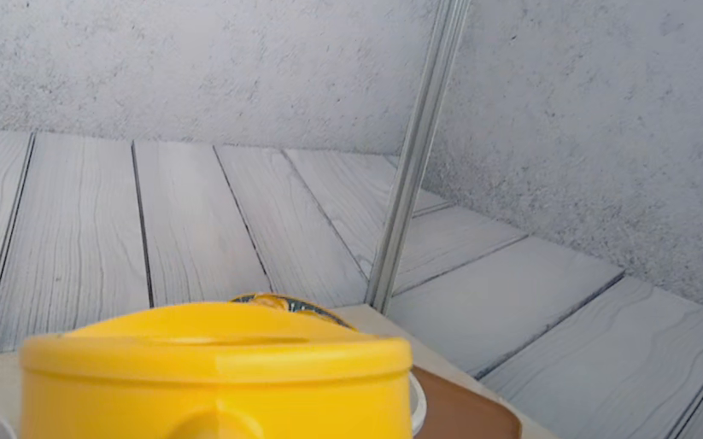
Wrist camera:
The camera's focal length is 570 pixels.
| proximity winner the point at [377, 30] vs the point at [351, 278] | The point at [377, 30]. |
| the point at [664, 254] depth from viewpoint | 83cm. |
| Euclidean distance the point at [596, 143] to the point at [358, 114] | 32cm. |
| the point at [358, 114] depth | 94cm. |
| Distance (the point at [351, 278], the point at [377, 30]) | 40cm. |
